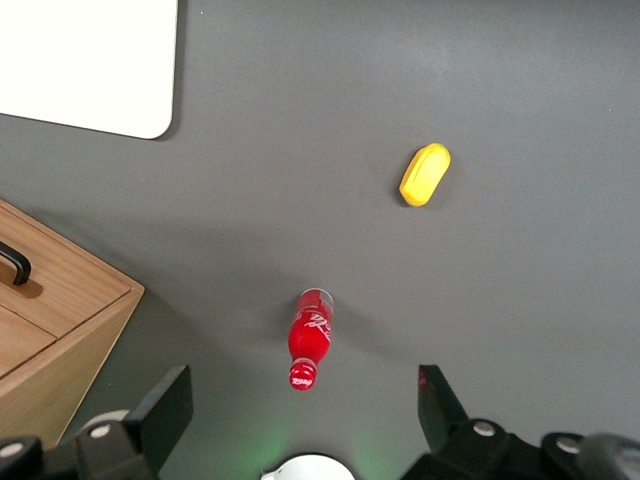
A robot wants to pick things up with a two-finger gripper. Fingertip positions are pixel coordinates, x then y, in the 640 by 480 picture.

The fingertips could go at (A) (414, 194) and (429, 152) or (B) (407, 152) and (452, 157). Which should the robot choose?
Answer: B

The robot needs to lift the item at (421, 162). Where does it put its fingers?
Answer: [[402, 163], [440, 183]]

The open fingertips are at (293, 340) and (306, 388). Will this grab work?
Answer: Yes

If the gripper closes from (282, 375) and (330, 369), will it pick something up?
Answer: Yes

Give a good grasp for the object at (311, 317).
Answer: [[287, 371], [324, 364]]

